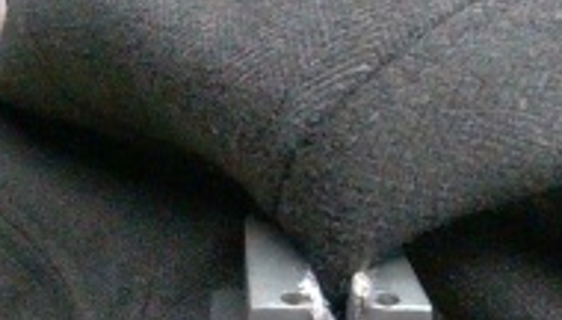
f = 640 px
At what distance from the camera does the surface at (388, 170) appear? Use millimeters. Depth: 85 millimeters.
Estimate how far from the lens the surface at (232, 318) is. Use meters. 0.088 meters, roughly.
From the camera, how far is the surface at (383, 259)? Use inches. I'd estimate 3.5 inches.
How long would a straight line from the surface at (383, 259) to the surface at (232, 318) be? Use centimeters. About 2.3 centimeters, straight-line.
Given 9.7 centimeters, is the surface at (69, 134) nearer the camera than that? No
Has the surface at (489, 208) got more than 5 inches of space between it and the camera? No
